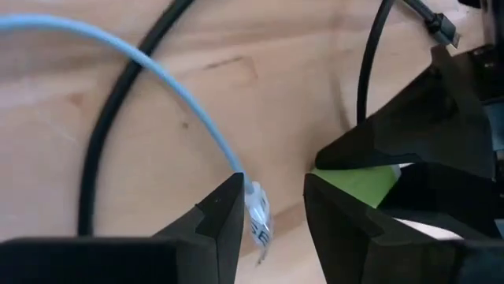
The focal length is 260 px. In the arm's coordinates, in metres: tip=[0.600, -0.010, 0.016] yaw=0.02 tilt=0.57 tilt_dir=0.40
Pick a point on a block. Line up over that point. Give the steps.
Block: pixel (358, 183)
Where the gripper would land: (251, 173)
Error right in the picture: about 0.051 m
Error up in the picture: about -0.008 m
Picture right, in the arm's axes = (cos(yaw), sin(yaw)) = (cos(0.02), sin(0.02)) = (1.000, 0.020)
Picture up, in the arm's axes = (-sin(yaw), cos(yaw)) = (-0.020, 1.000)
Move = error right * picture right + error up * picture up = 0.051 * (1.000, 0.020) + (-0.008) * (-0.020, 1.000) = (0.051, -0.007) m
Target = tip + move = (0.600, -0.010) + (0.051, -0.007) = (0.651, -0.017) m
Distance to move = sqrt(0.051^2 + (-0.007)^2) = 0.051 m
Lined up before moving (within 0.02 m)? 0.051 >= 0.02, so no
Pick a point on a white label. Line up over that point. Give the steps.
White label: pixel (258, 225)
Where the gripper would land: (251, 173)
Error right in the picture: about 0.004 m
Error up in the picture: about -0.029 m
Picture right, in the arm's axes = (cos(yaw), sin(yaw)) = (cos(0.02), sin(0.02)) = (1.000, 0.020)
Picture up, in the arm's axes = (-sin(yaw), cos(yaw)) = (-0.020, 1.000)
Move = error right * picture right + error up * picture up = 0.004 * (1.000, 0.020) + (-0.029) * (-0.020, 1.000) = (0.005, -0.029) m
Target = tip + move = (0.600, -0.010) + (0.005, -0.029) = (0.605, -0.039) m
Distance to move = sqrt(0.005^2 + (-0.029)^2) = 0.029 m
Lined up before moving (within 0.02 m)? 0.029 >= 0.02, so no
